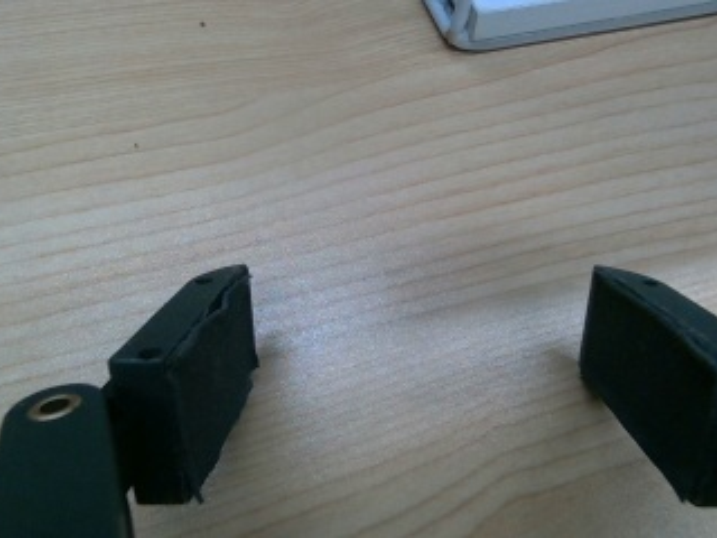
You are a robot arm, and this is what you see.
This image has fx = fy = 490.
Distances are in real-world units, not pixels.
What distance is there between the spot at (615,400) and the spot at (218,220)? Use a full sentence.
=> The actual distance between the spot at (615,400) and the spot at (218,220) is close to 9.8 centimeters.
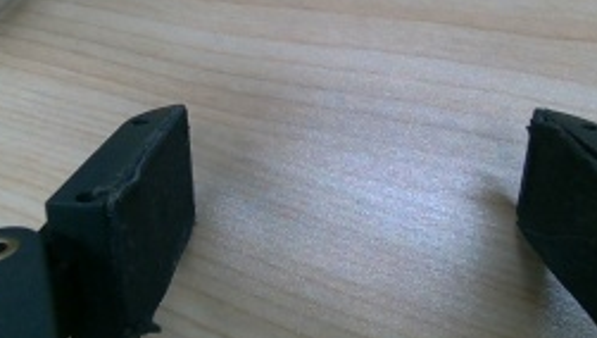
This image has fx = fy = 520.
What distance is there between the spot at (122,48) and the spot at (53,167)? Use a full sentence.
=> The actual distance between the spot at (122,48) and the spot at (53,167) is close to 3.2 centimeters.
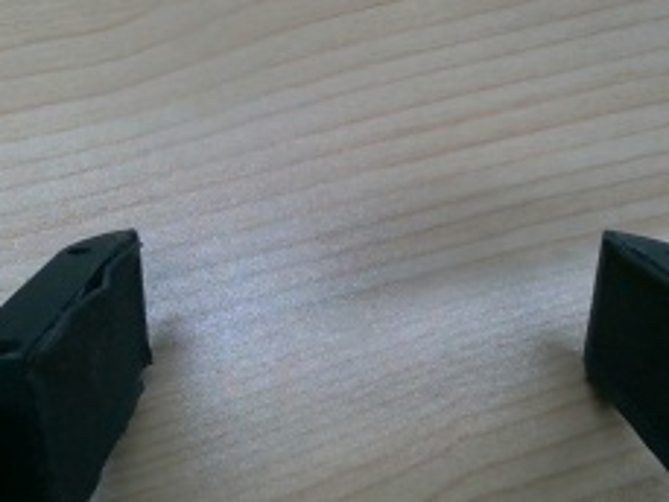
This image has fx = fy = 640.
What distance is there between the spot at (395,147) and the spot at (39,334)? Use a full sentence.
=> The actual distance between the spot at (395,147) and the spot at (39,334) is close to 8.2 centimeters.
